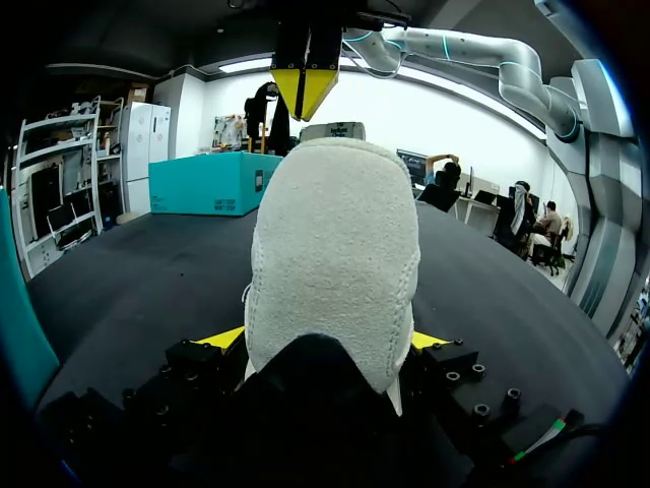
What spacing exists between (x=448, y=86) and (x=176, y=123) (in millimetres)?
4145

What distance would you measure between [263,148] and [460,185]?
113.58 inches

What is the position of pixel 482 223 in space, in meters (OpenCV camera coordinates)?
(2.840, -0.461, 3.029)

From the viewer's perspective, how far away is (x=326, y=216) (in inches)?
2.74

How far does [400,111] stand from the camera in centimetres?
256.0

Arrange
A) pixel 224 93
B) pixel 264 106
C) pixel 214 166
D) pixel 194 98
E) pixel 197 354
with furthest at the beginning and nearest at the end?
pixel 224 93 > pixel 194 98 > pixel 264 106 > pixel 214 166 > pixel 197 354

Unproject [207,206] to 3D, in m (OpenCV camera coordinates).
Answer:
(-0.260, -0.095, 0.428)

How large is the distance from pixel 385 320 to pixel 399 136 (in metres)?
3.325

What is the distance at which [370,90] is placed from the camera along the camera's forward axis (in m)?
2.490

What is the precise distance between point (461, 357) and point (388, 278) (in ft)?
0.148

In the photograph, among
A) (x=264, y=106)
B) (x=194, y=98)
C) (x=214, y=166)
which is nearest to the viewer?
(x=214, y=166)

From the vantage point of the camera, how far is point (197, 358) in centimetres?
6.1

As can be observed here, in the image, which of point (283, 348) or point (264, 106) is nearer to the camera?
point (283, 348)

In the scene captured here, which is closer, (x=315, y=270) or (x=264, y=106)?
(x=315, y=270)

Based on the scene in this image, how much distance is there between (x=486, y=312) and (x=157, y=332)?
1.030ft

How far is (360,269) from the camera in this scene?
0.221 feet

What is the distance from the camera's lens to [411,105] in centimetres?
249.6

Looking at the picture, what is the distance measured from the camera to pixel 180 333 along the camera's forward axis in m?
0.128

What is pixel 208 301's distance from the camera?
0.171 metres

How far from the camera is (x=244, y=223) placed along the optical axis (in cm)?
39.8

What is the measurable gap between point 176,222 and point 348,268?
0.455 m

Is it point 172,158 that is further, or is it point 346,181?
point 172,158

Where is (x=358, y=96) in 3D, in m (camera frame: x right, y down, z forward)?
(0.511, -2.242, 2.539)
